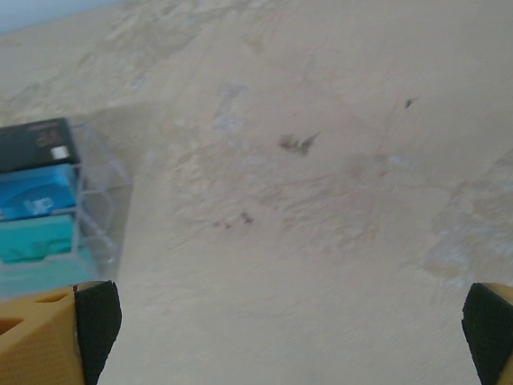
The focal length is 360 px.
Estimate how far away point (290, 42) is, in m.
0.360
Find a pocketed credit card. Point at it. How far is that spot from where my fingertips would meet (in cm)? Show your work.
Where the fingertips would meet: at (289, 298), depth ≈ 9.4 cm
Pocketed credit card: at (39, 191), depth ≈ 26.9 cm
Forward = object depth − fingertip depth = 26.9 − 9.4 = 17.5 cm
Right of the fingertips ≈ -19.0 cm
Down from the fingertips ≈ -1.8 cm
Straight-line distance = √(forward² + right² + down²) = √(17.5² + (-19.0)² + (-1.8)²) = 25.9 cm
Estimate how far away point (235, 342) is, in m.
0.240
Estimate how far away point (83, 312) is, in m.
0.081
